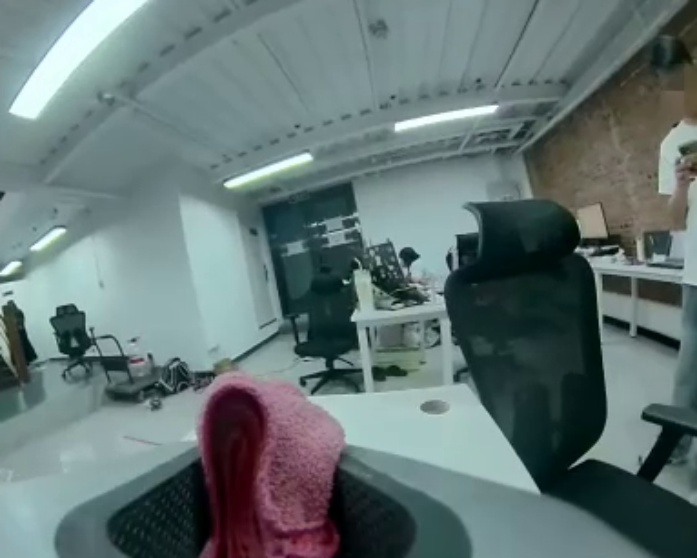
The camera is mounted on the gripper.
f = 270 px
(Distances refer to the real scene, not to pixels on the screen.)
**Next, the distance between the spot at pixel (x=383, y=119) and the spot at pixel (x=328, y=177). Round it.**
Roughly 157 centimeters.

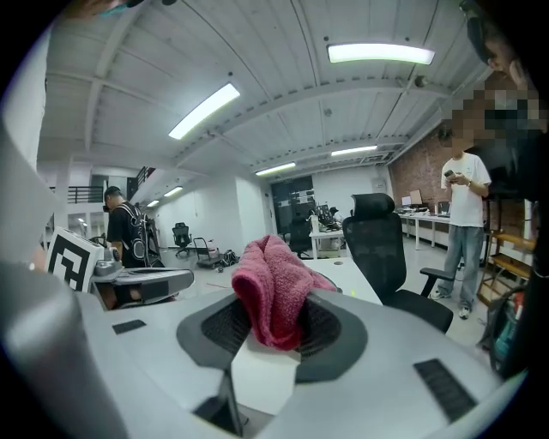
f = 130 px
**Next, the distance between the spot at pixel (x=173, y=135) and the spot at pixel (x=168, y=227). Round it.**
Roughly 480 centimeters.

